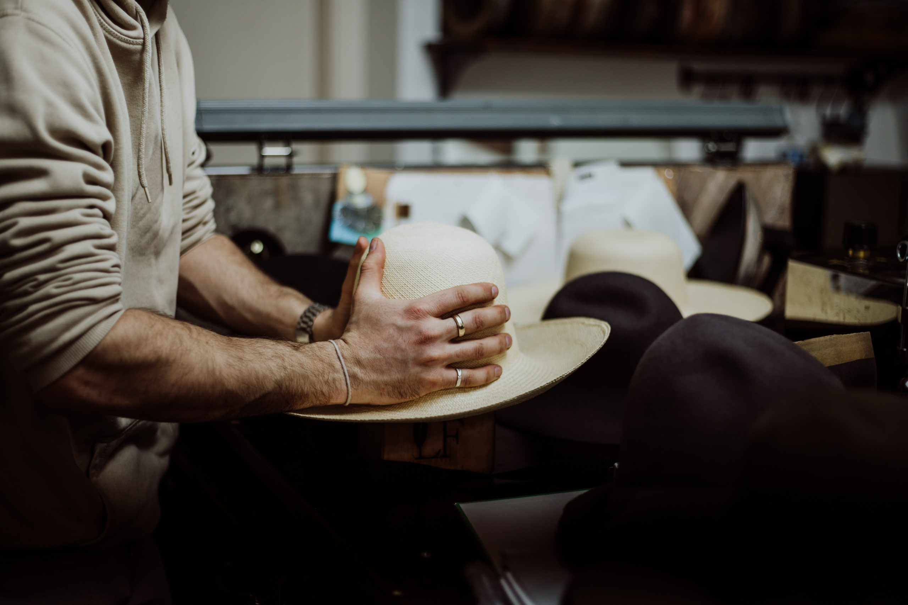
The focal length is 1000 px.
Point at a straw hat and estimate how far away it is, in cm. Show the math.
Pixel: (521, 363)
Opposite edges: (382, 281), (562, 379)
Size in the image = √((562 − 382)² + (379 − 281)²) = 205 px
Actual size ≈ 23.5 cm
Depth = focal length × actual size / size in the image = 1000 × 23.5 / 205 = 114.6 cm
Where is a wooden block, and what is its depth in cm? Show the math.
Pixel: (434, 443)
Opposite edges: (360, 441), (494, 444)
Size in the image = √((494 − 360)² + (444 − 441)²) = 134 px
Actual size ≈ 14.9 cm
Depth = focal length × actual size / size in the image = 1000 × 14.9 / 134 = 111.2 cm
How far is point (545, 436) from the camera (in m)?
1.240
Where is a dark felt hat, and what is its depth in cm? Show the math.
Pixel: (686, 436)
Opposite edges: (588, 561), (768, 330)
Size in the image = √((768 − 588)² + (561 − 330)²) = 293 px
Actual size ≈ 25.5 cm
Depth = focal length × actual size / size in the image = 1000 × 25.5 / 293 = 87.0 cm
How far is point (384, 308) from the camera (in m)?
1.126
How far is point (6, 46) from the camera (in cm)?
94.7
